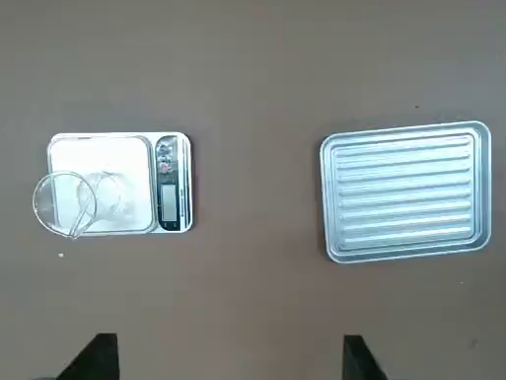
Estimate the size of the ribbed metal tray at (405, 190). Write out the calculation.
Real size ≈ 25.7 cm
Edge pixels: (323, 199), (490, 185)
Apparent size = √((490 − 323)² + (199 − 185)²) = 168 px
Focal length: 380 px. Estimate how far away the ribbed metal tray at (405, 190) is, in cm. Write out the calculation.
Depth = focal length × real size ÷ apparent size = 380 × 25.7 ÷ 168 = 58.1 cm
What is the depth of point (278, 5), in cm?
54.5
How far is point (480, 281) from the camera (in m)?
0.612
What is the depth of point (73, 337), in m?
0.614
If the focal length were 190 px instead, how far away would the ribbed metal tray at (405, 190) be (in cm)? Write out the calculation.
Depth = focal length × real size ÷ apparent size = 190 × 25.7 ÷ 168 = 29.1 cm
